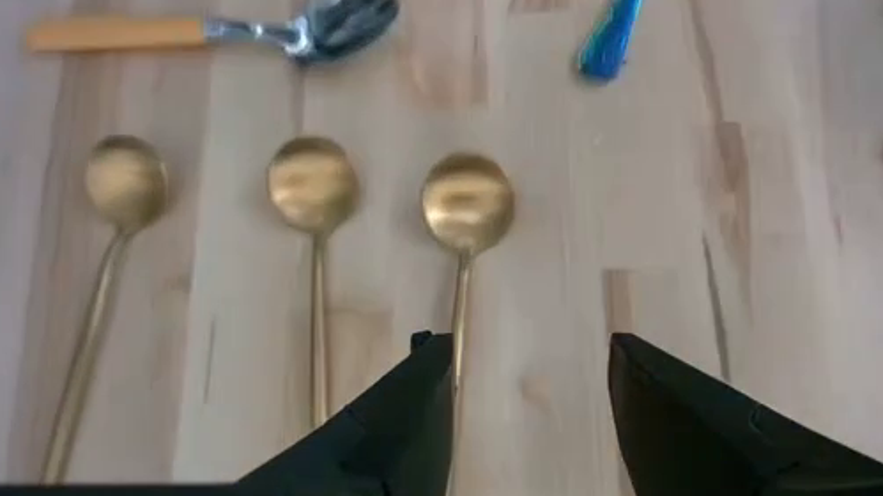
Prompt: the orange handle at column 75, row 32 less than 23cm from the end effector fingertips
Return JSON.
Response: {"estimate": false}

